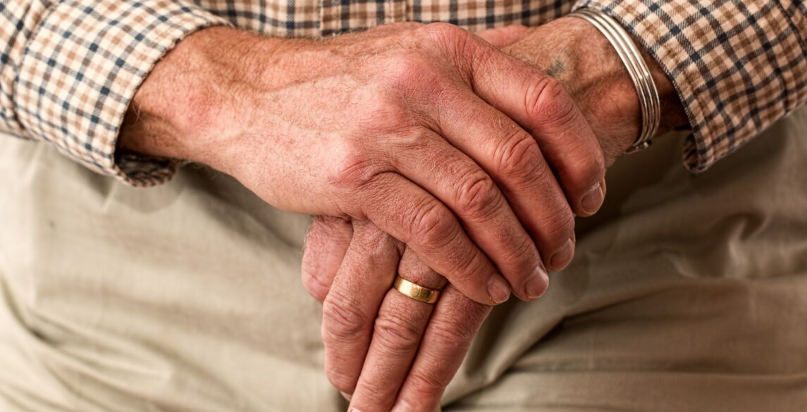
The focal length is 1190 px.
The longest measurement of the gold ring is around 2.1 cm.
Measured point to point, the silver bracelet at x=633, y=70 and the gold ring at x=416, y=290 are 14.1 cm apart.
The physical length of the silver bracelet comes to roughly 6.3 cm.
